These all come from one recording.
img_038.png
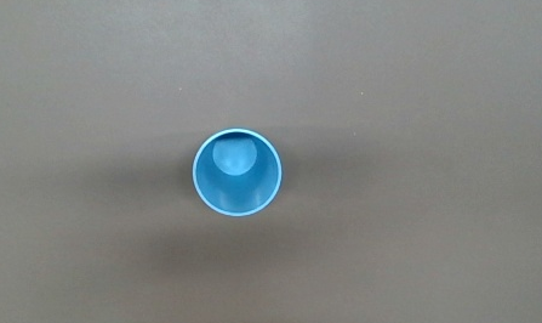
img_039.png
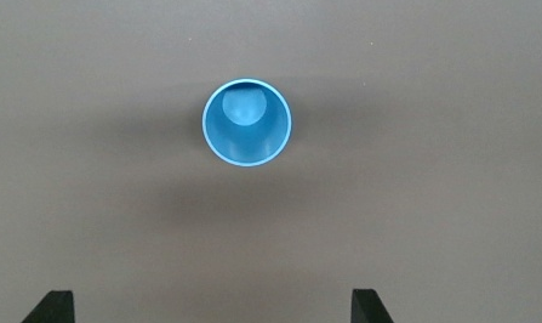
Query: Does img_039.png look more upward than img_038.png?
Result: no
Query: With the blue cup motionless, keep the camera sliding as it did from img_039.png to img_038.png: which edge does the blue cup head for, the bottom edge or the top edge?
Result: the bottom edge
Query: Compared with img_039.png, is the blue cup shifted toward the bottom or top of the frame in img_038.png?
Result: bottom
